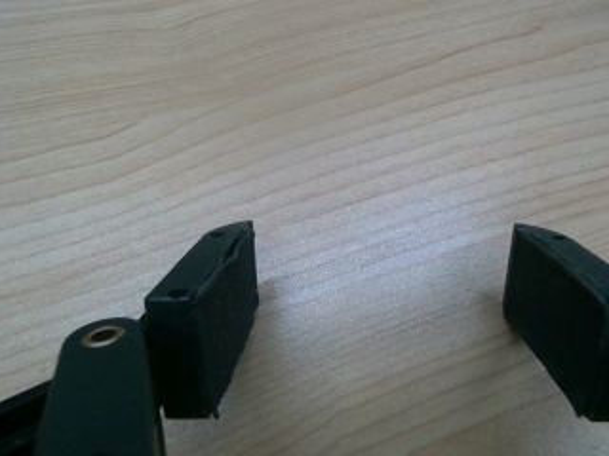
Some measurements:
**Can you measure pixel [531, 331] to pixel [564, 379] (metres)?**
0.011 metres.

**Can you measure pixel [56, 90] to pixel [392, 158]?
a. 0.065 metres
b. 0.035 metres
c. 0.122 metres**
c. 0.122 metres

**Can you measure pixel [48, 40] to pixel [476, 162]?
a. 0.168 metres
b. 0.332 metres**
a. 0.168 metres

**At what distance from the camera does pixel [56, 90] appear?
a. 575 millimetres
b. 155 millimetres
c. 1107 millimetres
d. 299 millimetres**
b. 155 millimetres

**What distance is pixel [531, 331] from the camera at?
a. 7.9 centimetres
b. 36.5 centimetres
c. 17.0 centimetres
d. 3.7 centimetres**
a. 7.9 centimetres

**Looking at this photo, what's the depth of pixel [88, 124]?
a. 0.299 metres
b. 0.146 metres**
b. 0.146 metres

